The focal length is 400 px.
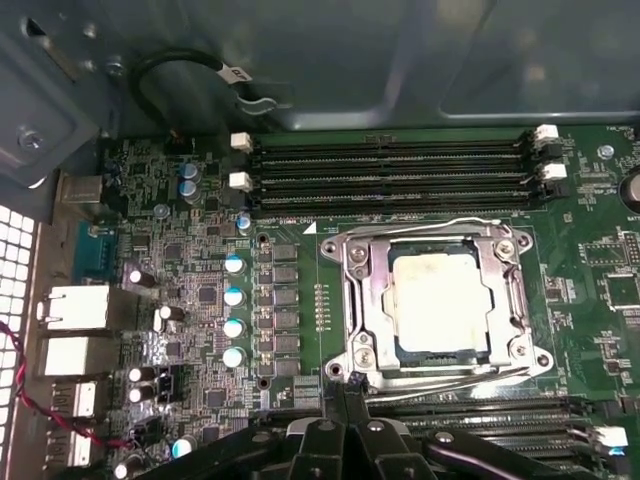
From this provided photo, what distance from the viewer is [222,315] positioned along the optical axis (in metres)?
0.184

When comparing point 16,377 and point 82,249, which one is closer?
point 16,377

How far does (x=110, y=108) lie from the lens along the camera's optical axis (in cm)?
16.0

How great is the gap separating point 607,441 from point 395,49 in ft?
0.584

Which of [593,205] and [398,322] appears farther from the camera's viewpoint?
[593,205]

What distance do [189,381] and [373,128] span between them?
154 mm

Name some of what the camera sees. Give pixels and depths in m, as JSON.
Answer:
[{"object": "green board", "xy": [180, 289], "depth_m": 0.186}, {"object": "socket", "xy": [438, 305], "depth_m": 0.178}]

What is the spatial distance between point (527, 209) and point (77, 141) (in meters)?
0.203

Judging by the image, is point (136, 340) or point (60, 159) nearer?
point (60, 159)

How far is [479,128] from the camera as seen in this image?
0.684ft

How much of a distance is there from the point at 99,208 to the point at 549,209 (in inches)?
8.52

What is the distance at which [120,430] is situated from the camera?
17.1cm

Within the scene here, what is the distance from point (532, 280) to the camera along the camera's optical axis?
0.623ft

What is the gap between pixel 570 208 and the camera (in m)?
0.199

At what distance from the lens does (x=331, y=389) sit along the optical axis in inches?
6.70

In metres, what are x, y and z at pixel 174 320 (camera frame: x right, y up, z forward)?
(-0.065, -0.034, 0.178)

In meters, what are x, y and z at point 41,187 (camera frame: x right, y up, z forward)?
(-0.112, 0.023, 0.158)

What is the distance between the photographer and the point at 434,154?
20.2cm
